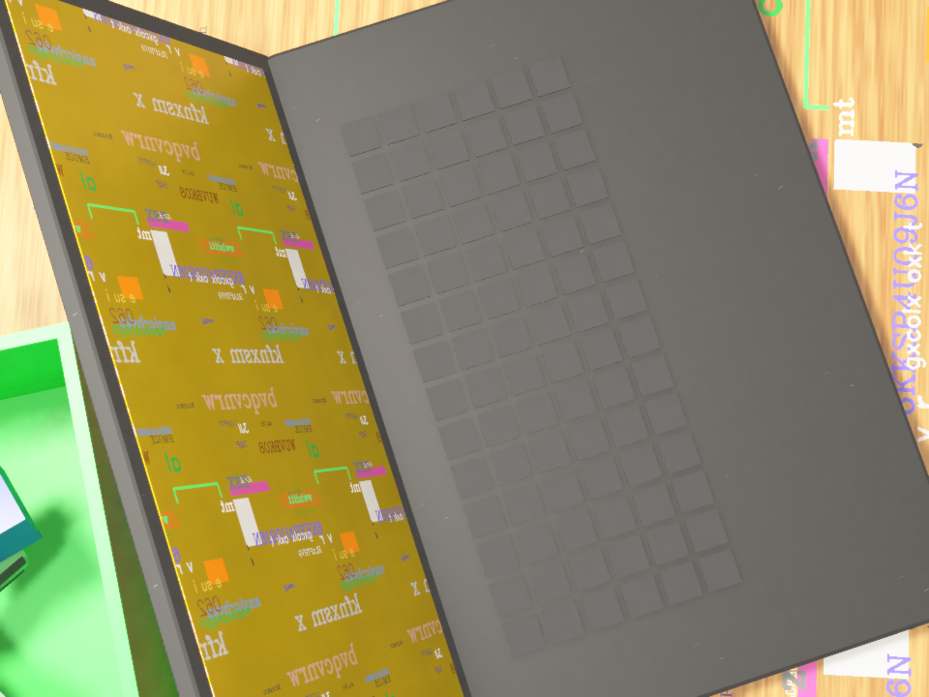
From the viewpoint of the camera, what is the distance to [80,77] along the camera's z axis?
64.9cm

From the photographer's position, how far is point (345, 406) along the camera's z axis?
2.483 ft

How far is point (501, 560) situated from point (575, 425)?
7.1 cm

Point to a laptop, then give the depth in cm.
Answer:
(471, 348), 79.2 cm

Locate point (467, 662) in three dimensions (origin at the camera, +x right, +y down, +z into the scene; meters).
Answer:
(0.002, 0.143, 0.772)

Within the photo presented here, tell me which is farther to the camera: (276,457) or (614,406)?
(614,406)

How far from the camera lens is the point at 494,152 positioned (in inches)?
31.76

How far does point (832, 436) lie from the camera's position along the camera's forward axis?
30.99 inches

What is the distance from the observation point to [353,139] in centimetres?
80.7

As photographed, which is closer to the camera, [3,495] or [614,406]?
[3,495]

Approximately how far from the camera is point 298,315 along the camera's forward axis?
746 mm

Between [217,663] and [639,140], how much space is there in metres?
0.34

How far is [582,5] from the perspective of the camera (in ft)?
2.68

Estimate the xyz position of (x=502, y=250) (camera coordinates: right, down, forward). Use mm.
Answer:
(18, -46, 800)

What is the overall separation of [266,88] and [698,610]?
0.32 meters

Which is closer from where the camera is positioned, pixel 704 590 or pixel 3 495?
pixel 3 495

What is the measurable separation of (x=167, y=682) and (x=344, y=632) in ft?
0.32

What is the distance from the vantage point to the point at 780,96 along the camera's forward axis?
2.660 ft
